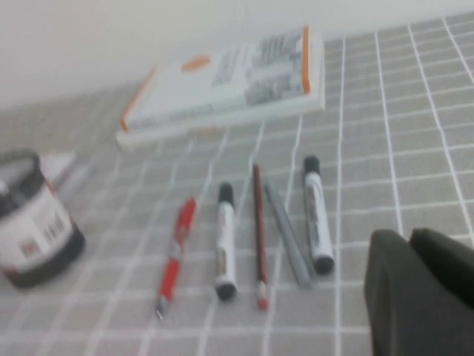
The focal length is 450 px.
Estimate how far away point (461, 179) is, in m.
0.379
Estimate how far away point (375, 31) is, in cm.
72.4
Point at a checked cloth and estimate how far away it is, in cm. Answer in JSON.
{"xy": [415, 164], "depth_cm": 41.4}
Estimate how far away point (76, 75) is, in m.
0.883
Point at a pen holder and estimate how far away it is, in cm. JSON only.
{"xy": [33, 223], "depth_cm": 41.7}
